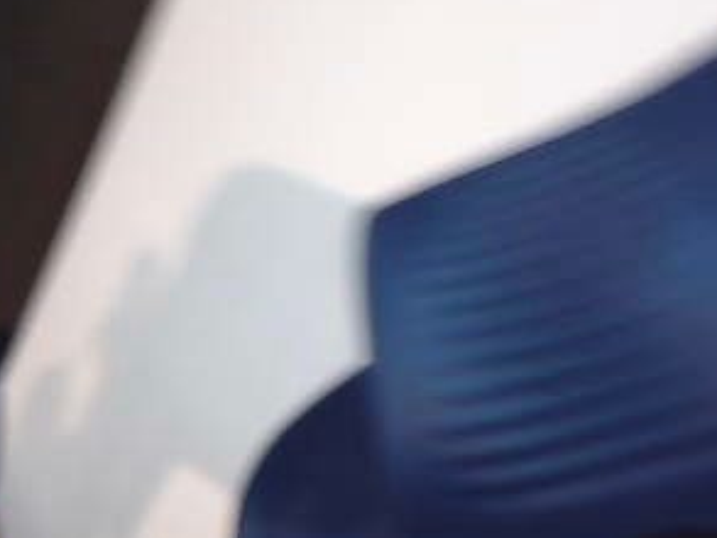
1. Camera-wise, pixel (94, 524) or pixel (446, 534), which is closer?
pixel (446, 534)
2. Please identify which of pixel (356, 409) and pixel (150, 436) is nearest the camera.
Pixel (356, 409) is nearer.
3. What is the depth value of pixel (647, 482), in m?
It's roughly 0.202 m from the lens.
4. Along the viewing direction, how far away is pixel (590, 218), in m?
About 0.222 m.
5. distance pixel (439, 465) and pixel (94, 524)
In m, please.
Estimated: 0.368 m.
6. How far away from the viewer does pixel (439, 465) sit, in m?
About 0.221 m from the camera.
